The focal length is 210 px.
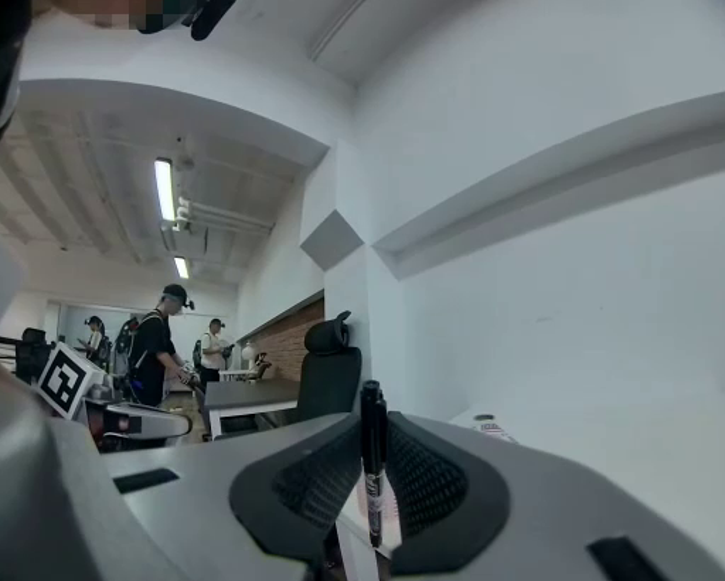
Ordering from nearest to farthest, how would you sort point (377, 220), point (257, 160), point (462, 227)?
point (462, 227), point (377, 220), point (257, 160)

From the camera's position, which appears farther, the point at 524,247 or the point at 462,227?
the point at 462,227

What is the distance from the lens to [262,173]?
2.47 meters

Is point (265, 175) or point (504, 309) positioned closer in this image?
point (504, 309)

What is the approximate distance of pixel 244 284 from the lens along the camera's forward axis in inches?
188.42

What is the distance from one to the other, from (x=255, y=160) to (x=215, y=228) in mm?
1692

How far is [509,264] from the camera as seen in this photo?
63.1 centimetres

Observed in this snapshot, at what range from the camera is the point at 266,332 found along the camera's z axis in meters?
2.96

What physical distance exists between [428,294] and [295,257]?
1484mm

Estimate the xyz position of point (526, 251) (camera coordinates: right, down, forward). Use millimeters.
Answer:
(532, -138, 589)

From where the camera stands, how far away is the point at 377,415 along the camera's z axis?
0.312ft

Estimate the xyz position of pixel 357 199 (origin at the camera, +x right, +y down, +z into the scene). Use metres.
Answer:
(-0.029, -0.460, 1.046)

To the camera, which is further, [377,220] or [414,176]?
[377,220]

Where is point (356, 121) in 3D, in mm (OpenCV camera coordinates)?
(-66, -1253, 1382)

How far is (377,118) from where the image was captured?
1.16 meters

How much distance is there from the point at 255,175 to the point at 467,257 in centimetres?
278.0

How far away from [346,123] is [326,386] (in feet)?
5.41

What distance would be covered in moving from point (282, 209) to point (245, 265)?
2648 millimetres

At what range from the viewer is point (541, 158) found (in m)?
0.46

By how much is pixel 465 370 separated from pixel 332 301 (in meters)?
0.75

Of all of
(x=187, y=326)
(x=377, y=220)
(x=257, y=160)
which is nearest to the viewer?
(x=377, y=220)

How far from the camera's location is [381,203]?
980 millimetres

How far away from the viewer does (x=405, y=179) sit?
34.34 inches
